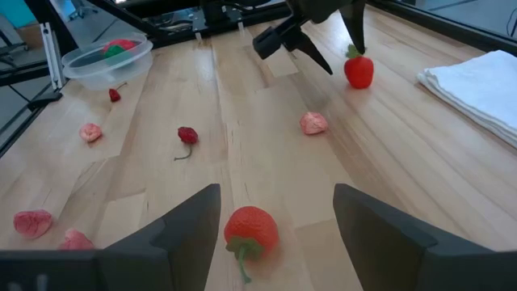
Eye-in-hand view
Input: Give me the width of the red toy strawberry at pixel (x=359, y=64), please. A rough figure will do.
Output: 4 centimeters
